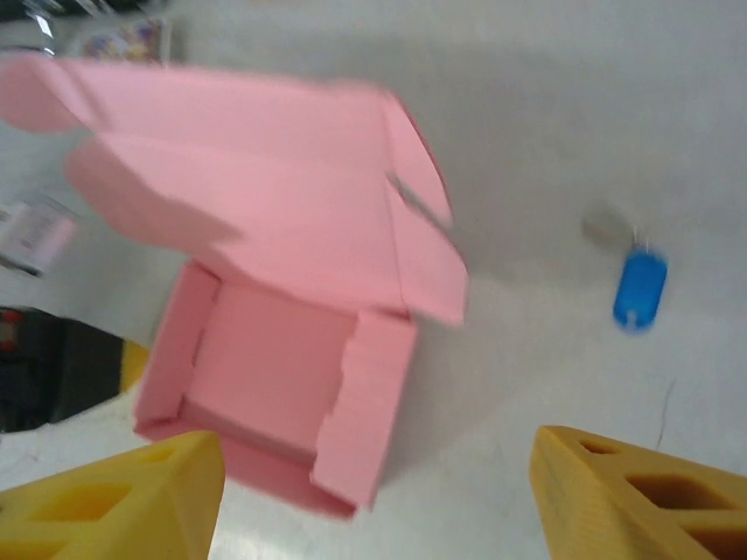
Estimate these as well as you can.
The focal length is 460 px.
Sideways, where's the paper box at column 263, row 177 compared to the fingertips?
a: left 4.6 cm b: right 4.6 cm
a

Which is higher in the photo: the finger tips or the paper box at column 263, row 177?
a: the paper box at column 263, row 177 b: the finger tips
a

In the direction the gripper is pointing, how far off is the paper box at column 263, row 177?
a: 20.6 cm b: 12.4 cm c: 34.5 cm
b

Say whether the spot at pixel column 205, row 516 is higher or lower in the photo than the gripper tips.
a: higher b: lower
b

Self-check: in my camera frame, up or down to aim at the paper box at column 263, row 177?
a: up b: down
a

